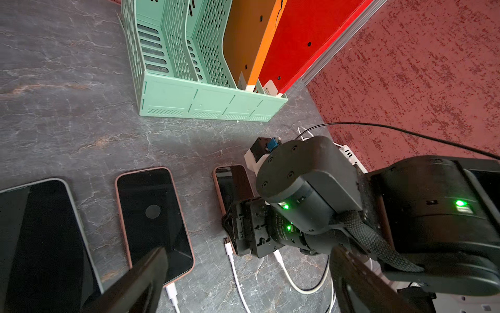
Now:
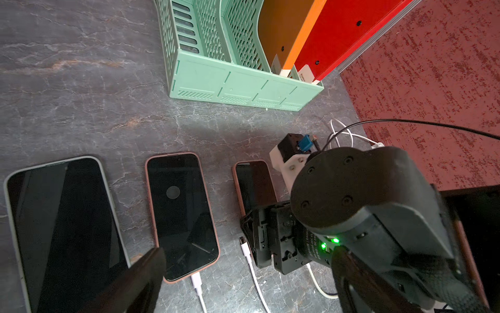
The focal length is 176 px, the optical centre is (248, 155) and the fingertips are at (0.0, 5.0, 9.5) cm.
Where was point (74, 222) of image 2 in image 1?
[38, 246]
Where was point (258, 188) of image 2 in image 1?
[238, 189]
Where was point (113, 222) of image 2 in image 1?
[82, 243]
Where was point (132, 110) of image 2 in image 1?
[101, 130]
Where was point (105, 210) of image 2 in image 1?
[73, 231]
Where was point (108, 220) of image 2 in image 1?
[77, 242]
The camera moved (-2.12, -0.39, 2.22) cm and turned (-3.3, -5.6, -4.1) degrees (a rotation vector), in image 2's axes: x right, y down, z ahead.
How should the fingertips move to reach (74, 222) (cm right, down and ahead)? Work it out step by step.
Match in image 1: (38, 246)
Lens distortion: small
Corrected for the turn = (38, 246) rotated by (3.3, 5.6, 4.1) degrees = (75, 213)
Shift in y = 213 - 222 = -9 px, too small to triangulate
Depth: about 18.0 cm
Right of the camera: about -17.9 cm
Down from the camera: about 6.5 cm
Offset = (right, down, depth) - fingertips = (-17.9, 6.5, 18.0) - (0.0, 5.0, 9.5) = (-17.9, 1.5, 8.5) cm
Would the fingertips close on that exact spot? no
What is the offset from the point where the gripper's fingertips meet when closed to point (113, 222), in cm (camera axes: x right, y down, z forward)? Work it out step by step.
Match in image 1: (82, 243)
Lens distortion: small
Corrected for the turn = (82, 243) rotated by (3.3, 5.6, 4.1) degrees = (110, 214)
Shift in y = 214 - 222 = -8 px, too small to triangulate
Depth: about 19.5 cm
Right of the camera: about -15.0 cm
Down from the camera: about 7.0 cm
Offset = (right, down, depth) - fingertips = (-15.0, 7.0, 19.5) - (0.0, 5.0, 9.5) = (-15.0, 2.0, 10.0) cm
Would the fingertips close on that exact spot? no
